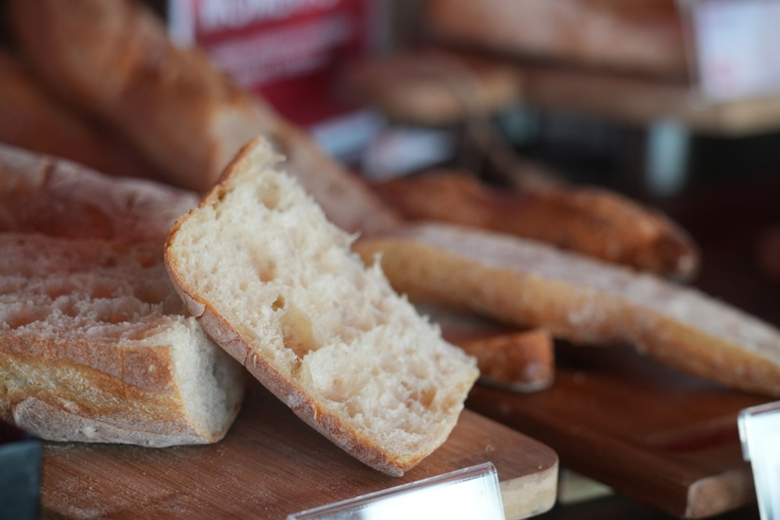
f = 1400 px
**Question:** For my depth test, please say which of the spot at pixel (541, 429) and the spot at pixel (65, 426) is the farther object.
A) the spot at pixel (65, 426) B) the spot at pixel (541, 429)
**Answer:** B)

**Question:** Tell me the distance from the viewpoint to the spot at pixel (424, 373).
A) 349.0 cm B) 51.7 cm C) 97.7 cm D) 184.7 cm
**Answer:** B)

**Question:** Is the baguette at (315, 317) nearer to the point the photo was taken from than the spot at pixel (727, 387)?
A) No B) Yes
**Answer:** B)

